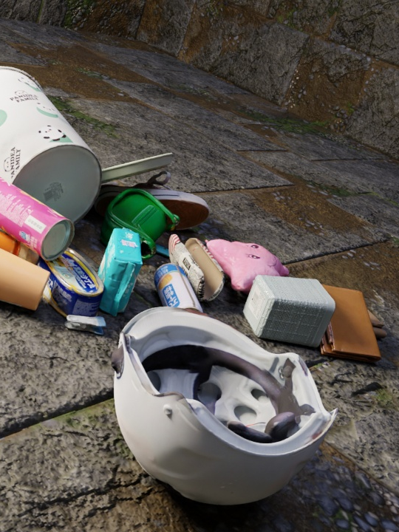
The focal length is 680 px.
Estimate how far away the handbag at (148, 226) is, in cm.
123.7
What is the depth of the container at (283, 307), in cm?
110.3
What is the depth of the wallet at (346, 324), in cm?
113.6
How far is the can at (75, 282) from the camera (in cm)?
101.2
